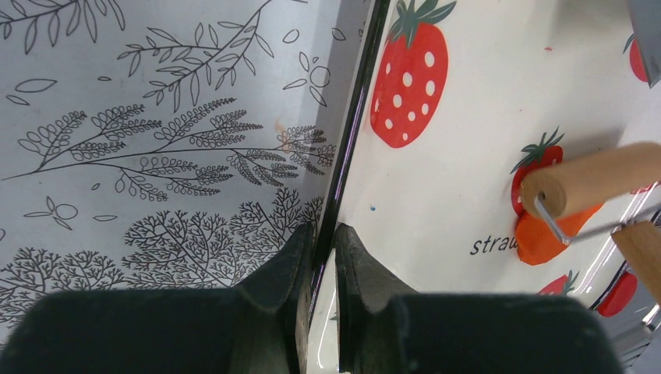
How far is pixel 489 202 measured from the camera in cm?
20.3

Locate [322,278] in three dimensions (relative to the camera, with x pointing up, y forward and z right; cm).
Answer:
(-4.3, 16.5, -0.5)

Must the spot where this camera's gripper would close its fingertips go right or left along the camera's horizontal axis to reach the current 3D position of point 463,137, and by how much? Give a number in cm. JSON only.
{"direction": "right", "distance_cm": 6.9}

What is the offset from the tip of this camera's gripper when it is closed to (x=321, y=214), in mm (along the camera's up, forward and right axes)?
(8, 2, -3)

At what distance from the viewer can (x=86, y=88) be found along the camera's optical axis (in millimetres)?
96

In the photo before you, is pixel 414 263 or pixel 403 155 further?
pixel 414 263

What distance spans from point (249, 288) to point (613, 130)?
0.892ft

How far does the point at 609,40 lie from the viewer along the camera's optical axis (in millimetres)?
186

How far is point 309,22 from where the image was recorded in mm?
115

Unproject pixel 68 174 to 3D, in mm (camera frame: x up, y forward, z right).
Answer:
(5, 103, -82)

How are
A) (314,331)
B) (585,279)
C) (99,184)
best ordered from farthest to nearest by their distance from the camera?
(585,279), (314,331), (99,184)

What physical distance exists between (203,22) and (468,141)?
0.132 metres

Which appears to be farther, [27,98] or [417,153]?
[417,153]

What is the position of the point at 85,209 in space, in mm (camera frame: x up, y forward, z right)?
(-6, 110, -82)

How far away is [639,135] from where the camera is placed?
250 mm

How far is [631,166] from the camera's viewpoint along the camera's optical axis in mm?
206

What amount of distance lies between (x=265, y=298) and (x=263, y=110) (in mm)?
74

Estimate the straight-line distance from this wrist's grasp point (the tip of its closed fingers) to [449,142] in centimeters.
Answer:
7.6

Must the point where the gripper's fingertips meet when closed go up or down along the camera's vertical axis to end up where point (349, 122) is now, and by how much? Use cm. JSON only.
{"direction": "up", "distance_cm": 4.6}

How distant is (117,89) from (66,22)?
1.9 centimetres

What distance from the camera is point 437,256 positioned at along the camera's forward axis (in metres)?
0.205

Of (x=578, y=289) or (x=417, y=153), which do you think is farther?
(x=578, y=289)

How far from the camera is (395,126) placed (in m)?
0.147

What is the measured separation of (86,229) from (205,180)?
0.137 feet

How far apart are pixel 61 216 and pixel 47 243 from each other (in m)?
0.011

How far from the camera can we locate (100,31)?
0.092 metres

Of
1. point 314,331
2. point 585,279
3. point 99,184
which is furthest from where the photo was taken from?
point 585,279
